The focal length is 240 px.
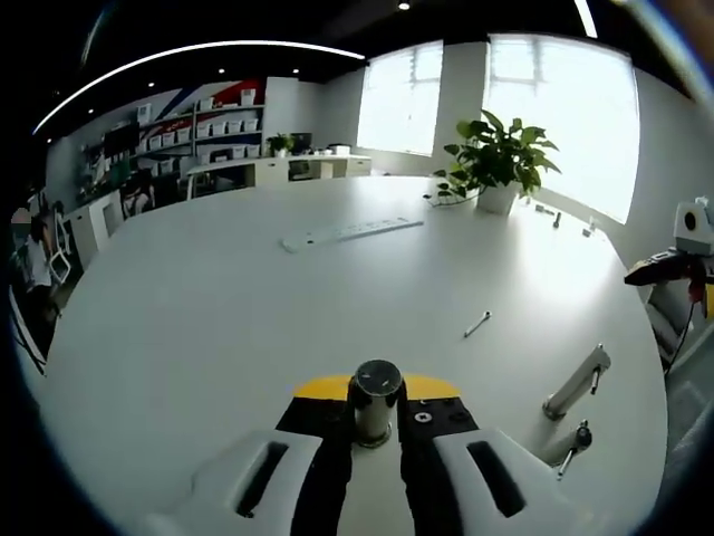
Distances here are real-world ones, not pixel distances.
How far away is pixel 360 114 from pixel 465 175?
3.87 meters

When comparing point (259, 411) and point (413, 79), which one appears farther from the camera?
point (413, 79)

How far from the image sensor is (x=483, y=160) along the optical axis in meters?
0.62

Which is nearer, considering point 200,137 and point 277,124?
point 200,137

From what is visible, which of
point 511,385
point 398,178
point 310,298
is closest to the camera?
point 511,385

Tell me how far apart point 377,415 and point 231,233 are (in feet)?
1.29

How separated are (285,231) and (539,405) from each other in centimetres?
42.0

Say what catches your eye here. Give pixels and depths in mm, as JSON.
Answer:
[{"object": "bare metal pin", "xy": [376, 398], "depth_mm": 88}]

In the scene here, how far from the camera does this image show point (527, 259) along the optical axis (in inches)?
15.15

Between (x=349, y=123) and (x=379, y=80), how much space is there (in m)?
1.05

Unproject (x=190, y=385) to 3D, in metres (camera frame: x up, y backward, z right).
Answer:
(-0.085, -0.122, -0.136)

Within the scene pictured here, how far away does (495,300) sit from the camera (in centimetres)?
25.9

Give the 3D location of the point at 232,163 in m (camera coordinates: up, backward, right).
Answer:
(1.401, -2.422, -1.788)

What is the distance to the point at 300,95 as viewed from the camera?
3.99 m

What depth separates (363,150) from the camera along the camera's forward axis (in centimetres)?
373.8

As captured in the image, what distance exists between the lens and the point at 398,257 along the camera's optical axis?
1.094 feet

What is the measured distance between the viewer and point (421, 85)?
2.52 m

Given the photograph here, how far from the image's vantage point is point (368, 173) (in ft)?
10.17
